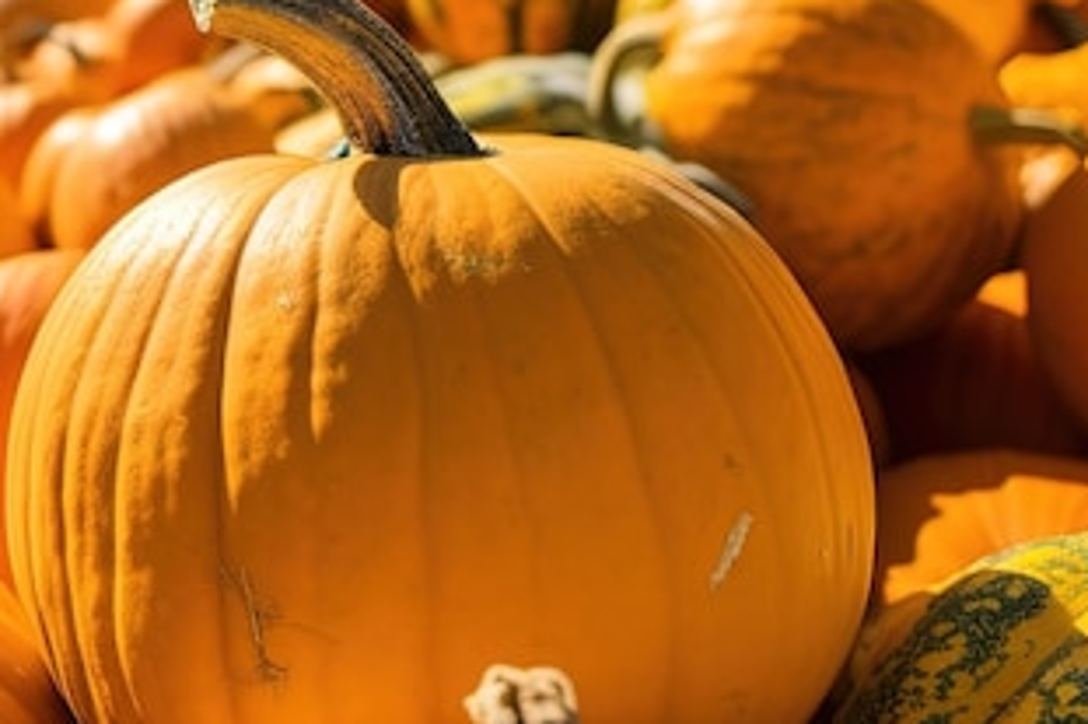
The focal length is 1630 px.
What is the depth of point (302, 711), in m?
0.444
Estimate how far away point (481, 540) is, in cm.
43.9
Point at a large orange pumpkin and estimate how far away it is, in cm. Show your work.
Pixel: (428, 456)
Edges: (15, 414), (869, 505)
Size in pixels = sqrt((869 - 15)**2 + (505 - 414)**2) = 859 px
True size ~ 23.7 cm
Depth = focal length * true size / size in pixels = 1630 * 23.7 / 859 = 45.0 cm
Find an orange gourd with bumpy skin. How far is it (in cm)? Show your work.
Pixel: (834, 131)
Edges: (673, 5), (998, 264)
Size in pixels = sqrt((998 - 673)**2 + (264 - 5)**2) = 416 px
True size ~ 17.3 cm
Depth = focal length * true size / size in pixels = 1630 * 17.3 / 416 = 67.8 cm
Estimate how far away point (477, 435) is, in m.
0.441
